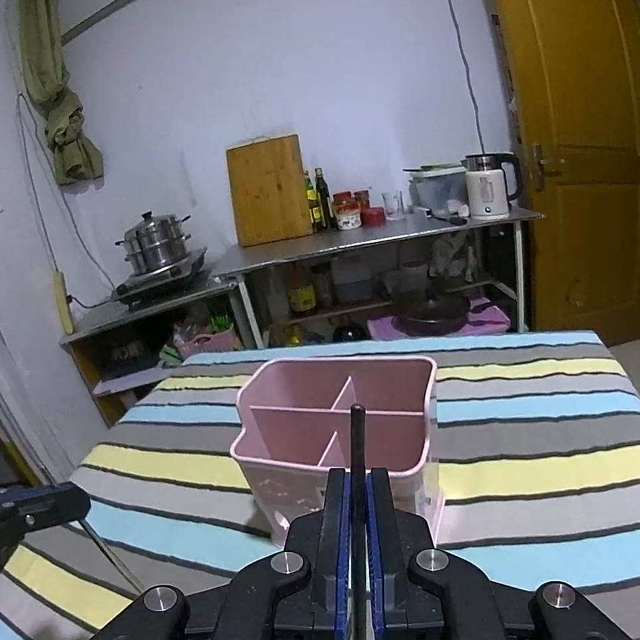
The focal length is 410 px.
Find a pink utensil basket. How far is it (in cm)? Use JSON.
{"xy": [287, 471], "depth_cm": 27.7}
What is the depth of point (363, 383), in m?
0.331
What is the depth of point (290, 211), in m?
1.555
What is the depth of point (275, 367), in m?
0.348
